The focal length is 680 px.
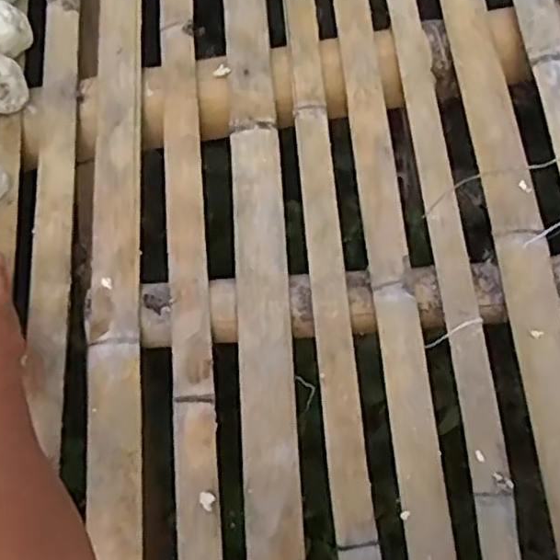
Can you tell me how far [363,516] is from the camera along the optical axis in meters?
0.544

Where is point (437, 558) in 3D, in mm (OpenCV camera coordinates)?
(123, 215, 533)

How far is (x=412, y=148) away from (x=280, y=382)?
256mm

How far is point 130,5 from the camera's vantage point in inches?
28.18

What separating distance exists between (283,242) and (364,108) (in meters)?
0.157

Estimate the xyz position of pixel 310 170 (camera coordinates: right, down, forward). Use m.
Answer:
(0.030, -0.105, 0.648)

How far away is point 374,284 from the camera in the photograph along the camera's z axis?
23.80 inches

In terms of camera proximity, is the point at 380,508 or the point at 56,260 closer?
the point at 380,508

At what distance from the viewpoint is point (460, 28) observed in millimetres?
697

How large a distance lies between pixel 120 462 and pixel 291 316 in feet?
0.603

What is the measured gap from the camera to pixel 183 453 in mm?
566

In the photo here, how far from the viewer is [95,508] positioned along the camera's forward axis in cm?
54.9

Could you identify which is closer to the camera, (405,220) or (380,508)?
(380,508)

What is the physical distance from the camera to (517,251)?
2.000ft

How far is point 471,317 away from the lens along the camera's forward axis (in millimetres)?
591

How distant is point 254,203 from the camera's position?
2.075ft

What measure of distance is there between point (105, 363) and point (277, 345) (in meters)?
0.145

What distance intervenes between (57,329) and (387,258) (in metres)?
0.297

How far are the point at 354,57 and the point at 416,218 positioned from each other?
182 millimetres

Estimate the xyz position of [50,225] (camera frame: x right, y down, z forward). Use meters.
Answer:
(-0.214, -0.052, 0.647)
